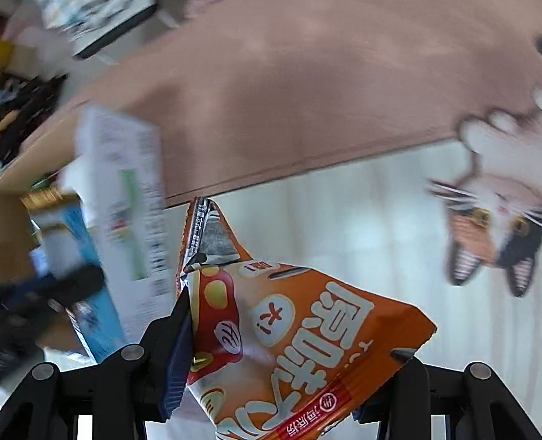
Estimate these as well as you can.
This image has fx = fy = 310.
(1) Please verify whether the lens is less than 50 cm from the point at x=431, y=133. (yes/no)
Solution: yes
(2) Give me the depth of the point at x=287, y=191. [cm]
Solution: It's 28.9 cm away.
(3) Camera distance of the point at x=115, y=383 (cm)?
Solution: That's 6.1 cm.
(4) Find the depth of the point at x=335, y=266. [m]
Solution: Estimated at 0.273 m.
